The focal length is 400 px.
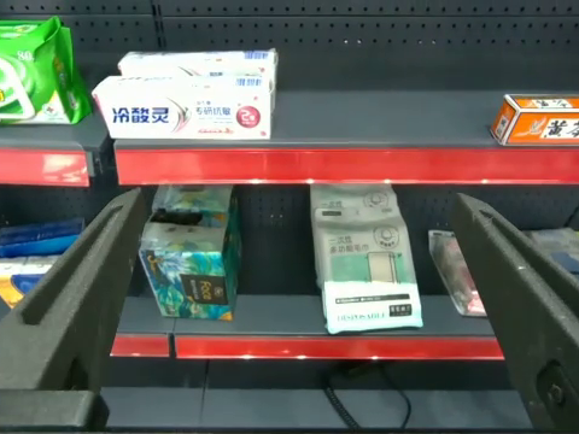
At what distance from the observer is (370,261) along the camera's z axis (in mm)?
733

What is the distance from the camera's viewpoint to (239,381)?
99.6cm

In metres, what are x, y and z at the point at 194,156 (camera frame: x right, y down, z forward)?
(-0.108, -0.068, 0.444)

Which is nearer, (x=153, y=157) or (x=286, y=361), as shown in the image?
(x=153, y=157)

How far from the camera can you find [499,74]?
0.605m

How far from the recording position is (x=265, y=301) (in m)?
0.760

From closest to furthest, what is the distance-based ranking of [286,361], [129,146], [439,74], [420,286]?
[129,146], [439,74], [420,286], [286,361]

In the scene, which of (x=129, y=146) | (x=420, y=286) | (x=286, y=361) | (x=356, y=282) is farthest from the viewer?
(x=286, y=361)

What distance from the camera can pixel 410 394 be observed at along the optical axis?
1011 mm

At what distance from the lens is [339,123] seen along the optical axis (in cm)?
48.3

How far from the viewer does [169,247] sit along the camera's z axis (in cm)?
60.4

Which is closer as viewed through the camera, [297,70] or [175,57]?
[175,57]

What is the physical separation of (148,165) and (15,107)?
16.7 centimetres

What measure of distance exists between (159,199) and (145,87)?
29.0 centimetres

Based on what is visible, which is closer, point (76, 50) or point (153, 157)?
point (153, 157)

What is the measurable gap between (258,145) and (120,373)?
825mm

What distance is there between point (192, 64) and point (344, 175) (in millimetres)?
229

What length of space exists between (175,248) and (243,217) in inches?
11.17

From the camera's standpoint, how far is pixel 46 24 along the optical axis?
1.374 ft

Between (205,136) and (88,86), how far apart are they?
0.792ft

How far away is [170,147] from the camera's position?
1.460 ft

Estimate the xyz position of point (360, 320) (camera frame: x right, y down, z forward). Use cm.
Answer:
(12.2, 18.2, 69.8)

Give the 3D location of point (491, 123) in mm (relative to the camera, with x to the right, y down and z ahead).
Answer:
(244, -113, 494)
